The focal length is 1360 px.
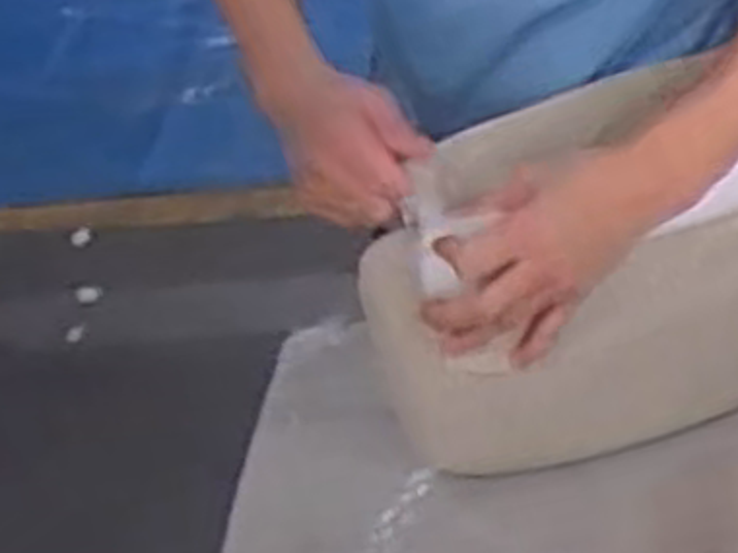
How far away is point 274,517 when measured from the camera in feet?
3.250

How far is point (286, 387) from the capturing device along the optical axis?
1.152 meters

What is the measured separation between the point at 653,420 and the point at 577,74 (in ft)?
0.844

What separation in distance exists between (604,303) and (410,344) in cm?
13.8

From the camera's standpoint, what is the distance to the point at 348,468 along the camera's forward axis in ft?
3.375

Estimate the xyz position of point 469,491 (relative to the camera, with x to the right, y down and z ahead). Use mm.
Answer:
(72, 156, 979)

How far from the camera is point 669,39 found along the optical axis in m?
0.970

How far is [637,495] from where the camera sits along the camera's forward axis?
0.923m

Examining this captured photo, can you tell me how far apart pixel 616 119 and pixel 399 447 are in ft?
1.013

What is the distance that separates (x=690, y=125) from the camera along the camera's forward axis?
828 millimetres

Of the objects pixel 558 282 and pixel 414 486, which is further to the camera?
pixel 414 486

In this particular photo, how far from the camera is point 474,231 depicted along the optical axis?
882 mm

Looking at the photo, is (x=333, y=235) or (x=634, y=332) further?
(x=333, y=235)

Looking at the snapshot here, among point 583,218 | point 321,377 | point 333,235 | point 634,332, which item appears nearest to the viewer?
point 583,218

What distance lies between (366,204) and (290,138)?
0.239 ft

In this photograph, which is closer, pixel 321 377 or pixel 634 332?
pixel 634 332

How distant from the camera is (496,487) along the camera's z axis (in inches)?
38.57

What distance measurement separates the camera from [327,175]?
3.086ft

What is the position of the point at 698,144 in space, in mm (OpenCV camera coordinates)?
(204, -82, 833)

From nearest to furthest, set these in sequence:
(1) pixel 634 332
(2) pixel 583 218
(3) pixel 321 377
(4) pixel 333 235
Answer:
(2) pixel 583 218 → (1) pixel 634 332 → (3) pixel 321 377 → (4) pixel 333 235

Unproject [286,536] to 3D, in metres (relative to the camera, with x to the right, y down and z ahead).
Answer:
(-0.059, 0.186, 0.976)

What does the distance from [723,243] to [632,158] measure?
13.6 centimetres

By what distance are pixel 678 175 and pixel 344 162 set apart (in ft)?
0.750
